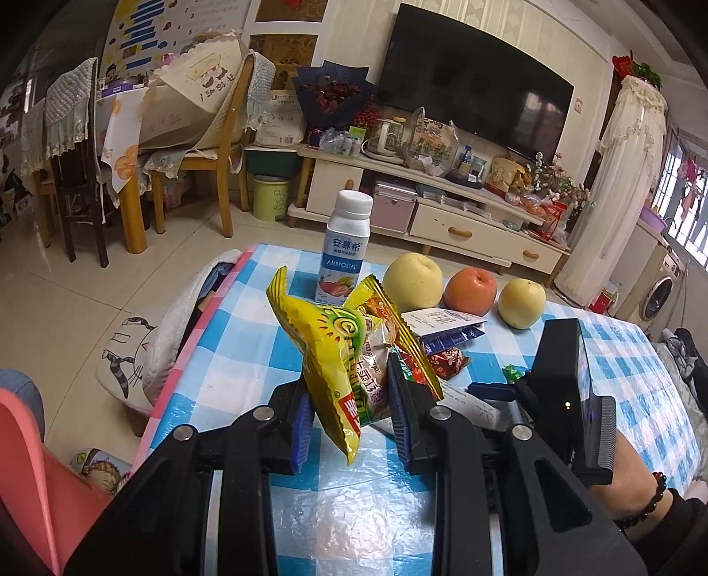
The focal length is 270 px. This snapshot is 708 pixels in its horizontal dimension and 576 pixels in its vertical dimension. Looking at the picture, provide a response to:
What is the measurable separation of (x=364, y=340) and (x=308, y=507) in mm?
148

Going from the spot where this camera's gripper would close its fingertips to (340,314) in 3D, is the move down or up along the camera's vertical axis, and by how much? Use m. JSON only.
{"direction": "up", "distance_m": 0.026}

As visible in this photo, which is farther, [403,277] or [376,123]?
[376,123]

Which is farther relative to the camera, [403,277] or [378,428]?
[403,277]

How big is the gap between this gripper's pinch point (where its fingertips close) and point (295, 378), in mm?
134

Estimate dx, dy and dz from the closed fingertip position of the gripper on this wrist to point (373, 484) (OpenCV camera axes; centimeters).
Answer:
(1.4, 11.5, 4.6)

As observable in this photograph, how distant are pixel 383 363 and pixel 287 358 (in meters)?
0.169

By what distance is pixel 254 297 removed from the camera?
12.33 inches

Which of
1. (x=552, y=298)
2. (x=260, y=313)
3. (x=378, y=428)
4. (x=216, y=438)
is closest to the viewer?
(x=216, y=438)

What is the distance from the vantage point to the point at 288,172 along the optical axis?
1.307 m

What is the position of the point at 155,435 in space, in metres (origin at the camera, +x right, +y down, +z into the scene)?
(-0.161, 0.114, 0.152)

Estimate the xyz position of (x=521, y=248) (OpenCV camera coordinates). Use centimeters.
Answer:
(101.2, -27.0, 142.7)

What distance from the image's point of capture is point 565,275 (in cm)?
148.2

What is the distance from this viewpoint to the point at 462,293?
0.351 meters

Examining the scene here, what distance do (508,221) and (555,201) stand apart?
1.358 ft

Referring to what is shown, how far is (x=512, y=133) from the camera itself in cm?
125.8

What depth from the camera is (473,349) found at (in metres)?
0.327

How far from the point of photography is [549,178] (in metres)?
1.344

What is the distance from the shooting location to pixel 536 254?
144.5cm

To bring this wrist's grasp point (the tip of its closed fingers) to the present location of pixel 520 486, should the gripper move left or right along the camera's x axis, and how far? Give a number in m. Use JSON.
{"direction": "right", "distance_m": 0.041}

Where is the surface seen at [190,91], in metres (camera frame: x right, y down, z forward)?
(-0.625, -0.759, 0.670)

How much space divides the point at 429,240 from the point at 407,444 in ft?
4.730

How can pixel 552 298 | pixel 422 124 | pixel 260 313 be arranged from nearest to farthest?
pixel 260 313 → pixel 422 124 → pixel 552 298

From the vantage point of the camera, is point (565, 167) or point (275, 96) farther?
point (565, 167)

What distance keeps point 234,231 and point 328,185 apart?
0.545 m

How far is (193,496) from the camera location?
0.044 m

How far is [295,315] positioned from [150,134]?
135.0 cm
